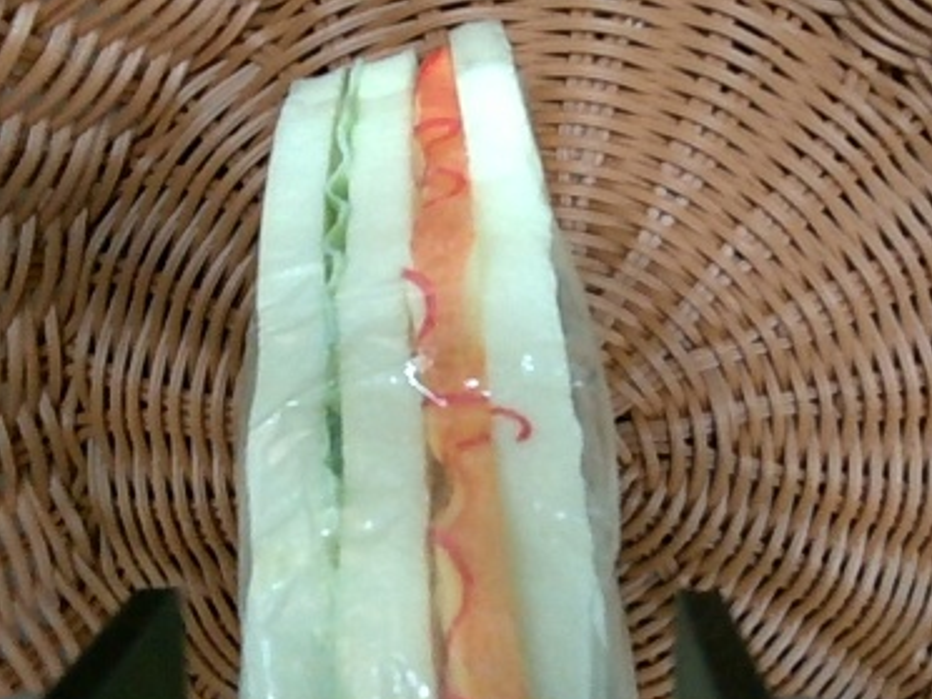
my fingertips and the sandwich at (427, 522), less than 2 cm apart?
nope
